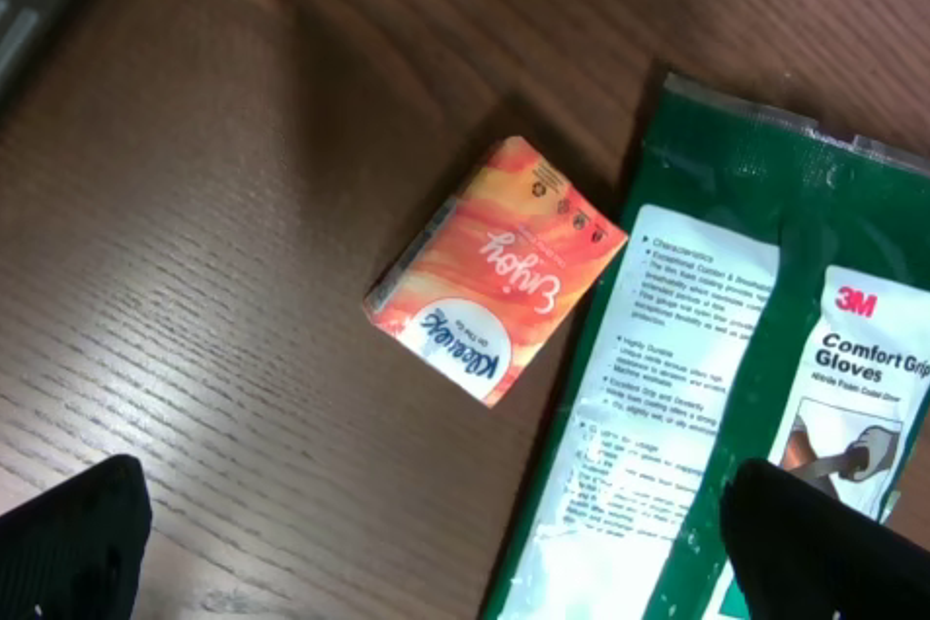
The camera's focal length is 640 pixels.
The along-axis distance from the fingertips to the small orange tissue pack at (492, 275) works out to 11.0 centimetres.
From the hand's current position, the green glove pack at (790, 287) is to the right.
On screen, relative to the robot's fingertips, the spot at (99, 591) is lower.
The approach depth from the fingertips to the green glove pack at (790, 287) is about 12.3 centimetres.
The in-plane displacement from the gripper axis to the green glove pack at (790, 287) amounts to 12.6 centimetres to the right and 3.0 centimetres down.
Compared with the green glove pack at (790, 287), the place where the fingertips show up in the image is lower.
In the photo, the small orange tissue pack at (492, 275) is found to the right of the gripper.
